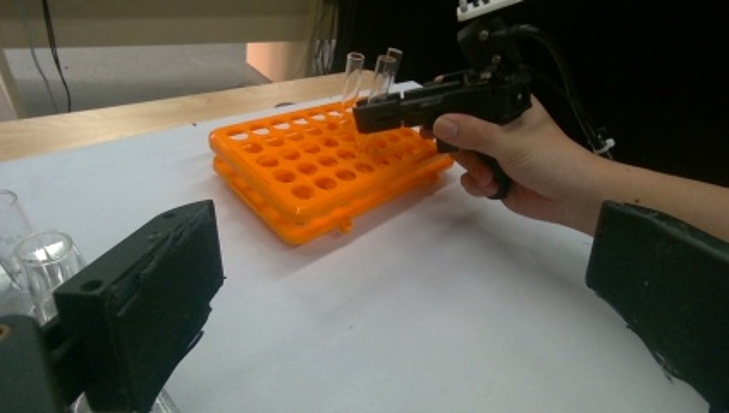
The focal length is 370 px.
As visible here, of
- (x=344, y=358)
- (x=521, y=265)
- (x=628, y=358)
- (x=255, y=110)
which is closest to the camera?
(x=344, y=358)

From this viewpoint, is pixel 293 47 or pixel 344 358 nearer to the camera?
pixel 344 358

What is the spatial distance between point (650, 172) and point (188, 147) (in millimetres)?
405

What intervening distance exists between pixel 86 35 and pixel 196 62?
0.903 m

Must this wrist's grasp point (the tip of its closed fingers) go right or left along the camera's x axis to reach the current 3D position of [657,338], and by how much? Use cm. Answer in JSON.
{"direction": "right", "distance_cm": 5.1}

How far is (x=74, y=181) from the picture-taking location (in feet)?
0.992

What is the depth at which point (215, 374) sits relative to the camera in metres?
0.212

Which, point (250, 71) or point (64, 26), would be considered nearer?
point (64, 26)

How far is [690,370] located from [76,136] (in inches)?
18.82

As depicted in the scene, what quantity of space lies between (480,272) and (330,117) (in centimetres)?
20.8

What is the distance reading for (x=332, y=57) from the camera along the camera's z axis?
154.9 cm

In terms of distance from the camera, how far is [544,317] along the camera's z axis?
11.85 inches

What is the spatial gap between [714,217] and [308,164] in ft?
0.986

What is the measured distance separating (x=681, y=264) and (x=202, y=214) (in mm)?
97

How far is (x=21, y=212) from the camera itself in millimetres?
145

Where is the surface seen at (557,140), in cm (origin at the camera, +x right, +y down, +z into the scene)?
(15.0, -5.1, 28.7)

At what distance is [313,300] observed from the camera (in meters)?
0.266

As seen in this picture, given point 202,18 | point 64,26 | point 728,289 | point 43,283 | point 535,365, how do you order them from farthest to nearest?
point 202,18
point 64,26
point 535,365
point 43,283
point 728,289

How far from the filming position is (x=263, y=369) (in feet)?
0.725

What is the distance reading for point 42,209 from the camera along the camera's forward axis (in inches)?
10.76

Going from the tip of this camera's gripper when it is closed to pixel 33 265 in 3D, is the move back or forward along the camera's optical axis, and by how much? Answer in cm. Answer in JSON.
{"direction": "forward", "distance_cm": 4.7}

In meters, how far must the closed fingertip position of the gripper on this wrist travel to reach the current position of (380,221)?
0.238

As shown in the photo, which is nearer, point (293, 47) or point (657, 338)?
point (657, 338)

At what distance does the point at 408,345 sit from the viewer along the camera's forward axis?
0.255 m

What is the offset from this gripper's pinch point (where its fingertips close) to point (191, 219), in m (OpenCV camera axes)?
(-0.046, 0.001, -0.034)

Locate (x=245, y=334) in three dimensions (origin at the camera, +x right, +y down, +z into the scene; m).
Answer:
(-0.075, 0.081, 0.235)

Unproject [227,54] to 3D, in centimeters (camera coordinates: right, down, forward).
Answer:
(-83.8, -93.5, 228.5)
